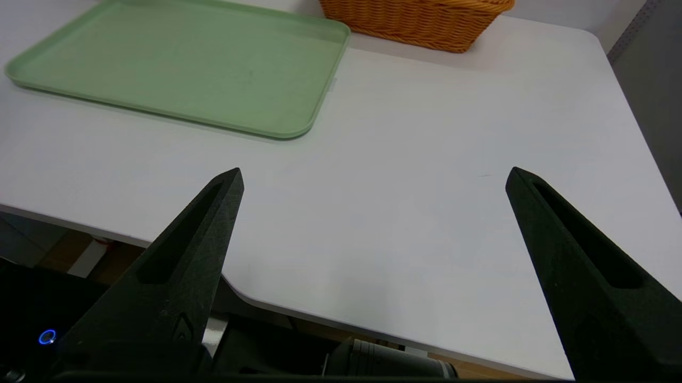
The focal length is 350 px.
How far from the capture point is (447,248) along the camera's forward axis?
0.310 metres

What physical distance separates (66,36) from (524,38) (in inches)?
27.12

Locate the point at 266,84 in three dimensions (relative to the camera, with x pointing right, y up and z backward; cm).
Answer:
(-9.7, 13.8, -43.6)

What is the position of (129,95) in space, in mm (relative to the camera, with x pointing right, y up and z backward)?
(-254, 117, -407)

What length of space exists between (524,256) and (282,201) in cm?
22.8

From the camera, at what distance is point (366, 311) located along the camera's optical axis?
270mm

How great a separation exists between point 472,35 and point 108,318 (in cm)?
54.1

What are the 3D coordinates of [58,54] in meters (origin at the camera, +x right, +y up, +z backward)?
(-0.371, 0.182, -0.445)

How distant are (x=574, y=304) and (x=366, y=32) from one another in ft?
1.740

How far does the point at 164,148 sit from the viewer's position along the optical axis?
14.23 inches

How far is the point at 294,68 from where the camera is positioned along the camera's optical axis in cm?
46.2

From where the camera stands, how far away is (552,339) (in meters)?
0.266

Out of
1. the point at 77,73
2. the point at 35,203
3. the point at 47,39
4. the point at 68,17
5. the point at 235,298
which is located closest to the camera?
the point at 235,298

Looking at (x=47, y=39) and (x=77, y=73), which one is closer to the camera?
(x=77, y=73)

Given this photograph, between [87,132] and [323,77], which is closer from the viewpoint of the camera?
[87,132]

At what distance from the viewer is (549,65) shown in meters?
0.522

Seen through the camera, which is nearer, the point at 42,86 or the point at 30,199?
the point at 30,199

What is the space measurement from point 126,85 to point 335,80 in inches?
10.13

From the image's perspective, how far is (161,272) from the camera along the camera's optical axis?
0.263 ft

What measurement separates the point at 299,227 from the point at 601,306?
260mm

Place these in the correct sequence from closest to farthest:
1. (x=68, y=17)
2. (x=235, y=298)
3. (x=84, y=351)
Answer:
(x=84, y=351), (x=235, y=298), (x=68, y=17)

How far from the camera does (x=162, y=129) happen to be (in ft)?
1.242

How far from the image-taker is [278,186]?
0.341 metres
